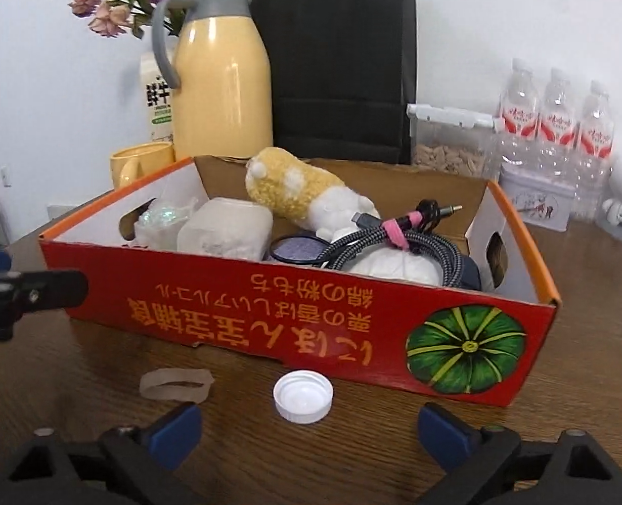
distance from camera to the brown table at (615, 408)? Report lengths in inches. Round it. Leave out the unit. 6
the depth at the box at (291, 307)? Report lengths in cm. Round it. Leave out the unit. 18
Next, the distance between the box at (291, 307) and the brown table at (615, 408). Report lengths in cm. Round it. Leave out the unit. 21
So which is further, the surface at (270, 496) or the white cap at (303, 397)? white cap at (303, 397)
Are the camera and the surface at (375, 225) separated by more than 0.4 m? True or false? False
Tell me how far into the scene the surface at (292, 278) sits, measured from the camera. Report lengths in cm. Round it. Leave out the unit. 17
